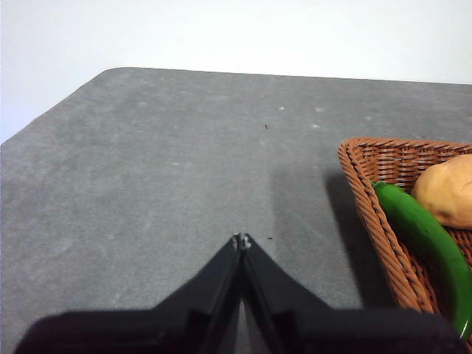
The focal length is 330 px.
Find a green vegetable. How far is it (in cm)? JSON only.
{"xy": [428, 247], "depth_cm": 25.4}
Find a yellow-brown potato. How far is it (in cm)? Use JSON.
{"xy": [446, 190], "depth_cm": 28.7}
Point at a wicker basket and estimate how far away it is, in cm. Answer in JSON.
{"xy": [369, 192], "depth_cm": 26.6}
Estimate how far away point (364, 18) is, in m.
0.67
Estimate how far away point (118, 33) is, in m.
0.69
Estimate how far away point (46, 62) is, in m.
0.72
